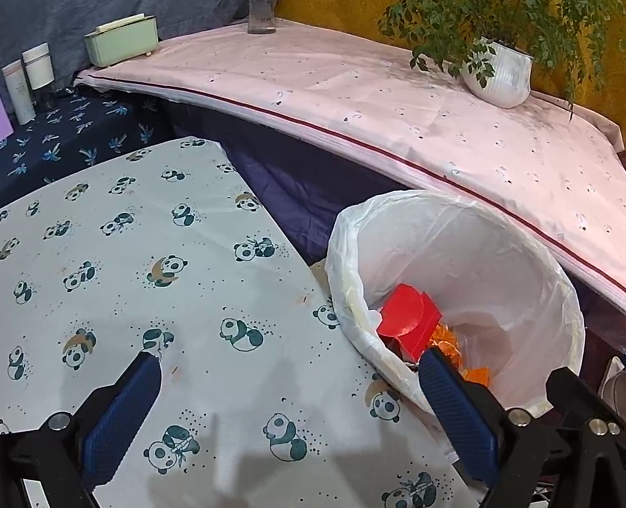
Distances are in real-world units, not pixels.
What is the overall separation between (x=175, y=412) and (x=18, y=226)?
0.320 meters

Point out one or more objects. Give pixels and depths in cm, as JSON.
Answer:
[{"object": "red box", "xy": [407, 321], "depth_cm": 37.5}, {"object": "panda-print table", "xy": [75, 258], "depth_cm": 25.1}, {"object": "bin", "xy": [471, 253], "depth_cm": 36.0}]

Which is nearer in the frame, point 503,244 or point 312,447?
point 312,447

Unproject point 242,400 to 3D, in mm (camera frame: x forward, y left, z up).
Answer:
(188, 43, -93)

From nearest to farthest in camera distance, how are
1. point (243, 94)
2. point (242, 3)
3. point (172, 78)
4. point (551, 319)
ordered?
point (551, 319), point (243, 94), point (172, 78), point (242, 3)

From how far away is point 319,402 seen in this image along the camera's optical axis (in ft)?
0.625

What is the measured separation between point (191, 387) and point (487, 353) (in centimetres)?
34.7

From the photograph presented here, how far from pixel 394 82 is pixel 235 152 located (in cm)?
37.9

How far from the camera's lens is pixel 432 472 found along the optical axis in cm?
16.0

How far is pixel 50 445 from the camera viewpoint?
4.8cm

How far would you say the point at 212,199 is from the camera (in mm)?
319

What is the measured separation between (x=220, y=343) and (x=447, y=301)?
0.320m

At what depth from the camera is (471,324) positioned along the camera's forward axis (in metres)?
0.388

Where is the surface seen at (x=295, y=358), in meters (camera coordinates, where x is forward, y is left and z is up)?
(0.210, 0.011, -0.070)

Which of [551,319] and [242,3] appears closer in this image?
[551,319]

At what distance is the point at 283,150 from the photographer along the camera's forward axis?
621 mm

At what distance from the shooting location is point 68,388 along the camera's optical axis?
0.171 metres

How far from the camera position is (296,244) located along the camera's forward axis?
77.3 cm
